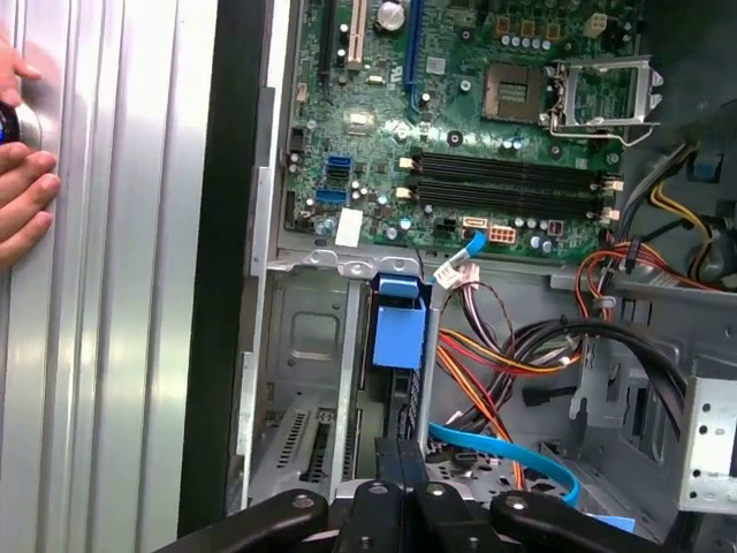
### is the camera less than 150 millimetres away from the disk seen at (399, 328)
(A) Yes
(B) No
B

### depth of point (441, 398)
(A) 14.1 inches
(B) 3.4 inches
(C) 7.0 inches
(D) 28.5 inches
A

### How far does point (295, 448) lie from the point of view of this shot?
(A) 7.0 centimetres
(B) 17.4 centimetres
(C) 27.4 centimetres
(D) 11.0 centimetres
C

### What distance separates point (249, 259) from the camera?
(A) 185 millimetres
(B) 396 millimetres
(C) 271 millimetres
A

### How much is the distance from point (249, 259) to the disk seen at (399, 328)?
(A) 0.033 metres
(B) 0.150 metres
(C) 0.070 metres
C

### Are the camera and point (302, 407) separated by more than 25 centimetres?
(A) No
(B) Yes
B

